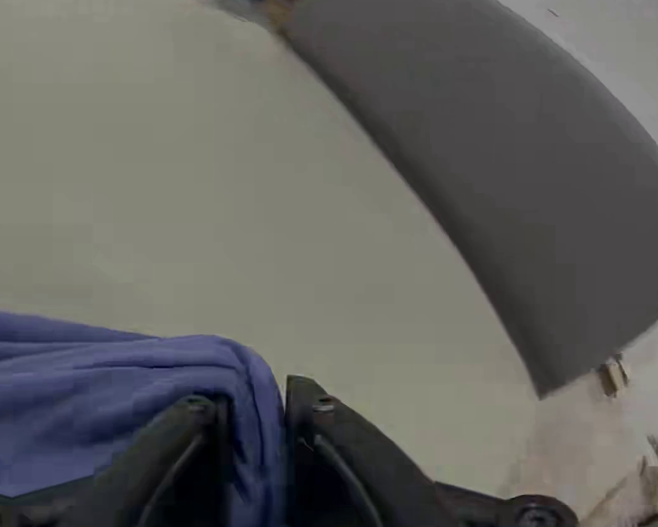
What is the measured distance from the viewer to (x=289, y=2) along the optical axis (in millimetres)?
3612

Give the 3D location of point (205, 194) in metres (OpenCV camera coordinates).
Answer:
(-0.143, -0.080, 0.396)

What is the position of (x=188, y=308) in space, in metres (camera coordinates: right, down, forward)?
(-0.122, 0.042, 0.297)

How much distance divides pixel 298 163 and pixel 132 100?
0.952 ft

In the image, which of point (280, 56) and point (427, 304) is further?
point (280, 56)

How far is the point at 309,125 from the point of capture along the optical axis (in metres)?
0.73

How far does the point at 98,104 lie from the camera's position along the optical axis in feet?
1.18

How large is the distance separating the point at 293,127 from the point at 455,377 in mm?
533

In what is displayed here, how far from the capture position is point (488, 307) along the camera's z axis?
73.5cm

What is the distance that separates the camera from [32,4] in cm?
38.2

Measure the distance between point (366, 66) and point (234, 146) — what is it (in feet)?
2.05

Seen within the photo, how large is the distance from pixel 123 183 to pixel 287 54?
3.073 ft

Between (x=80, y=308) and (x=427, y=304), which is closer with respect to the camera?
(x=80, y=308)

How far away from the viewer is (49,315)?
0.21m

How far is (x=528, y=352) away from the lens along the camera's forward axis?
2.353 ft

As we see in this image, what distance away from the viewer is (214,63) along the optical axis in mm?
648

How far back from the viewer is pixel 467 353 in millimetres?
568

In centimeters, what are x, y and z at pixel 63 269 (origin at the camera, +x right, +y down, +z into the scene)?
(-20.9, 1.0, 23.2)

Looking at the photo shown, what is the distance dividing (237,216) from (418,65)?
700 millimetres

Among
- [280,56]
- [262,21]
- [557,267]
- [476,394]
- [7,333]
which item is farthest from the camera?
[262,21]

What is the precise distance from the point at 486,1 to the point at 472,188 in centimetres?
46.8

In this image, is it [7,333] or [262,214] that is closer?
[7,333]

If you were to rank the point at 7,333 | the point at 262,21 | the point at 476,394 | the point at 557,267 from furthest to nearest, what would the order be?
the point at 262,21
the point at 557,267
the point at 476,394
the point at 7,333
